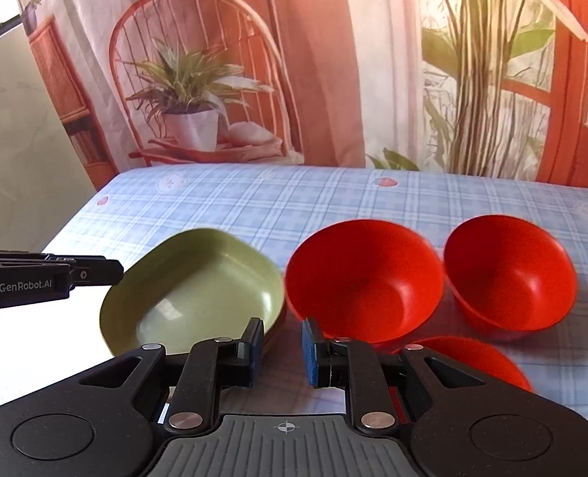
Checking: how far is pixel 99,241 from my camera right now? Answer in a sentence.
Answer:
Pixel 99,241 sits 0.429 m from the camera.
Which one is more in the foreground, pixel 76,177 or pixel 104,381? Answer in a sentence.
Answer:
Depth-wise, of pixel 76,177 and pixel 104,381, the nearer is pixel 104,381.
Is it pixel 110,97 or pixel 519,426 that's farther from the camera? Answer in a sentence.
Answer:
Of pixel 110,97 and pixel 519,426, the one sitting further away is pixel 110,97.
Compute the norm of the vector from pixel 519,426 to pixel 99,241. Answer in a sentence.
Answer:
The segment joining pixel 519,426 and pixel 99,241 has a length of 0.509 m.
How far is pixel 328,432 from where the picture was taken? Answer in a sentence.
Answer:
Pixel 328,432 lies at roughly 0.053 m from the camera.
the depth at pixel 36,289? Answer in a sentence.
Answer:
Looking through the camera, pixel 36,289 is about 0.126 m away.
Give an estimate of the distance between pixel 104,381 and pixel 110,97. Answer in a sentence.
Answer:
Measured point to point, pixel 104,381 and pixel 110,97 are 0.809 m apart.
